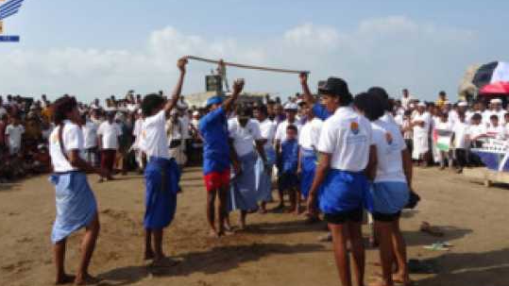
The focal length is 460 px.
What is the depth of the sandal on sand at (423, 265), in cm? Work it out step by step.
Edges: (407, 265), (436, 267)
Physical size: about 31.2 cm
Size in pixels = sqrt((436 - 407)^2 + (267 - 265)^2) = 29 px
Depth = focal length * physical size / size in pixels = 460 * 31.2 / 29 = 494.9 cm
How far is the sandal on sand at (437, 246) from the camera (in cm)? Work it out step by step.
Edges: (423, 246), (452, 246)
Physical size: about 37.9 cm
Size in pixels = 452 - 423 = 29 px
Depth = focal length * physical size / size in pixels = 460 * 37.9 / 29 = 601.2 cm
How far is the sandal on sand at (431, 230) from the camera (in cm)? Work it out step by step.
Edges: (419, 225), (444, 233)
Physical size: about 38.4 cm
Size in pixels = sqrt((444 - 419)^2 + (233 - 225)^2) = 26 px
Depth = focal length * physical size / size in pixels = 460 * 38.4 / 26 = 679.4 cm
